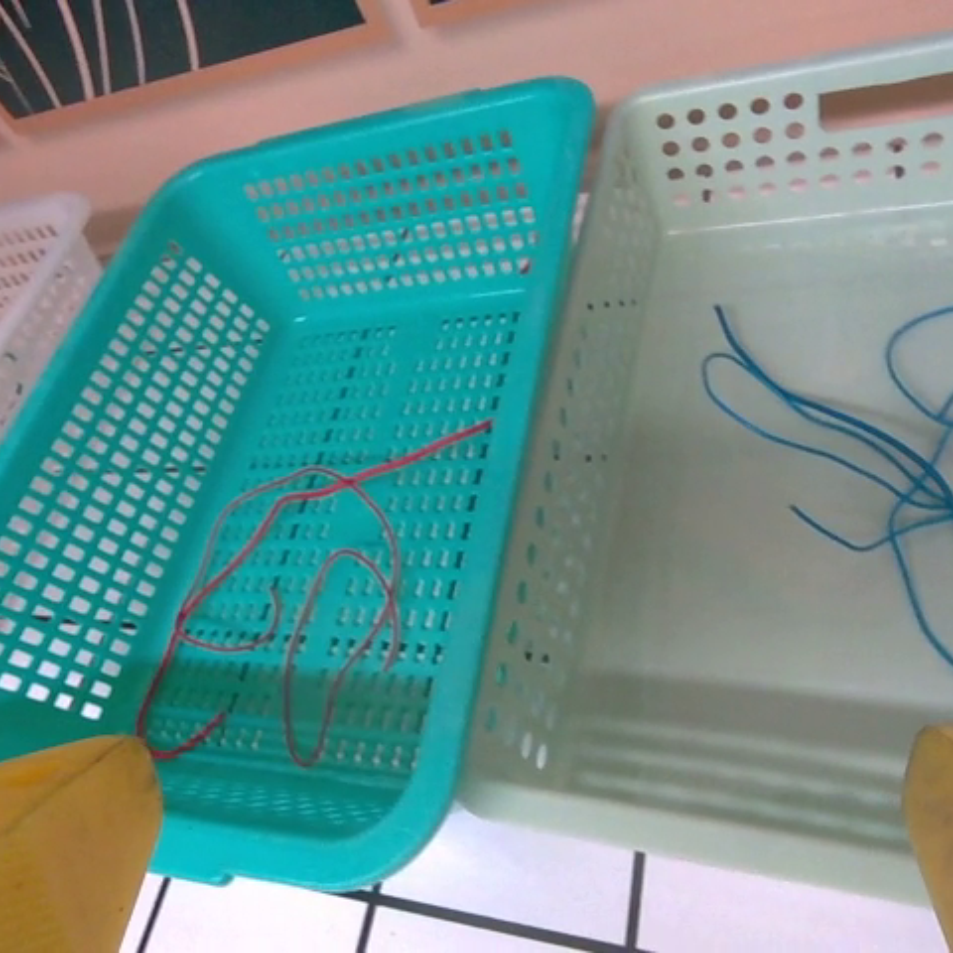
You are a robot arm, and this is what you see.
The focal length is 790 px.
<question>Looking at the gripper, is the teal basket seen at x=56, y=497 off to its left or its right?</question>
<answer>left</answer>
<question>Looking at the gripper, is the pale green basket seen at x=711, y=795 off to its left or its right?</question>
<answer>right</answer>
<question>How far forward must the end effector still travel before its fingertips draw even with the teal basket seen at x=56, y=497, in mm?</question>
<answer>256</answer>
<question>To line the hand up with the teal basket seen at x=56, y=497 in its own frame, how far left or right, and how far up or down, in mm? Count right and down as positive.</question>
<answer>(-217, 96)</answer>
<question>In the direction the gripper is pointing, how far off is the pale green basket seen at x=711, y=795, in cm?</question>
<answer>13.0</answer>
